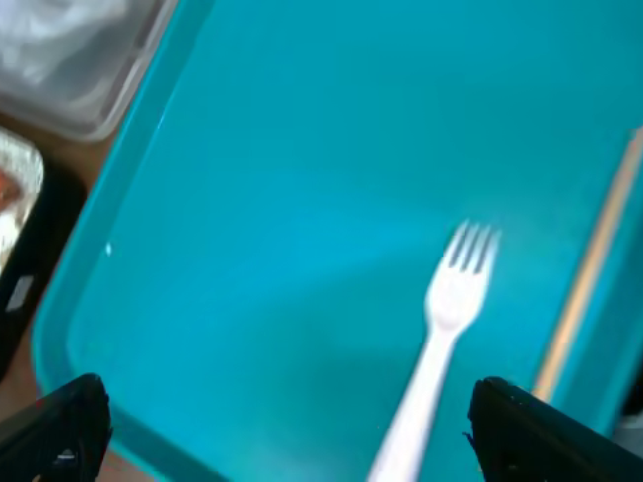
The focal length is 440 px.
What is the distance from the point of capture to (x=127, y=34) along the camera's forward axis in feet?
0.918

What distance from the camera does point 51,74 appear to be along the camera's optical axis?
0.274m

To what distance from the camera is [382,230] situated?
24.2cm

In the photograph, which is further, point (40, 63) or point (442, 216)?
point (40, 63)

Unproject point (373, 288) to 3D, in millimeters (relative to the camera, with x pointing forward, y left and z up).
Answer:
(238, -27, -26)

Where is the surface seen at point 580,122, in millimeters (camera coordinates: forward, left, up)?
(228, -131, 60)

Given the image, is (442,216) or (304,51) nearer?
(442,216)

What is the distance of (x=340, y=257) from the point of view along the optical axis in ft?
0.802

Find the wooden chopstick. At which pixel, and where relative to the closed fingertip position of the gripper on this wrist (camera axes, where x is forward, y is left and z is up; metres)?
[595,255], offset (0.123, -0.138, 0.028)

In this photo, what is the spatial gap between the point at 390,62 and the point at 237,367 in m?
0.197

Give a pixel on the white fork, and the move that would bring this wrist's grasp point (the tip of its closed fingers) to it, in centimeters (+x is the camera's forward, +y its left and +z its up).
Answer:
(441, 348), offset (12.6, -6.6, -1.9)

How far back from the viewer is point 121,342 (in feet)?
0.869

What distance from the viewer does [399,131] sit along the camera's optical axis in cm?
24.7

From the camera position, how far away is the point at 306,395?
0.780 ft

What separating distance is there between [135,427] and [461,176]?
0.238m

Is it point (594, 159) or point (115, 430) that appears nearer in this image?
point (594, 159)

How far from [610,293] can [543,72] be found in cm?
11.7

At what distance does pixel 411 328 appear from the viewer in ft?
0.759

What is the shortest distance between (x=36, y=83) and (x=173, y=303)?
184 millimetres
